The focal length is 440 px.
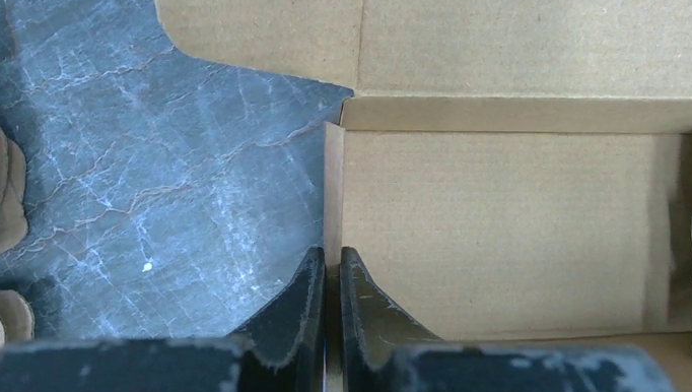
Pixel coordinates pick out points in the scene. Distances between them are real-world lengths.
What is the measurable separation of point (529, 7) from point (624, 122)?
6.9cm

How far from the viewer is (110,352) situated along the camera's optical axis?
3.3cm

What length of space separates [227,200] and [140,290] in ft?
0.187

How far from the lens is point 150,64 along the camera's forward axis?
0.614ft

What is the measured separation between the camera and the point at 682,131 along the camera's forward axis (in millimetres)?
179

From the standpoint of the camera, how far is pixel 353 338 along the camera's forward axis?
76 millimetres

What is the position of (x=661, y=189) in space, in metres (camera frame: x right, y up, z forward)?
(0.133, 0.003, 0.186)

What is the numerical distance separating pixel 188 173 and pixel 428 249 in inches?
4.26

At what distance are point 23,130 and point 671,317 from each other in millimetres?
295

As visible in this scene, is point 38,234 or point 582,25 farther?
point 38,234

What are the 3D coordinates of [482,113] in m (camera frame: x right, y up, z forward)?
(0.044, 0.027, 0.143)

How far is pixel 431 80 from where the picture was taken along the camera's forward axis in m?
0.121

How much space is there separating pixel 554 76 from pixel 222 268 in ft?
0.490

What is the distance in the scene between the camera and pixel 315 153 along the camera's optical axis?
19.4 cm

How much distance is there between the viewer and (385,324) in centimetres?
8.3

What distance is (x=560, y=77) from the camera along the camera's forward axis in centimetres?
12.4

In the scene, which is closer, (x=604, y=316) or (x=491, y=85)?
(x=491, y=85)

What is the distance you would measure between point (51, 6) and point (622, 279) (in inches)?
10.65

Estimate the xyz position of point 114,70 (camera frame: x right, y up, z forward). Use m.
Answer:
(-0.100, 0.054, 0.187)

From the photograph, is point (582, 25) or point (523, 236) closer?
point (582, 25)

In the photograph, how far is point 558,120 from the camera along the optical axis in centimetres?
15.4
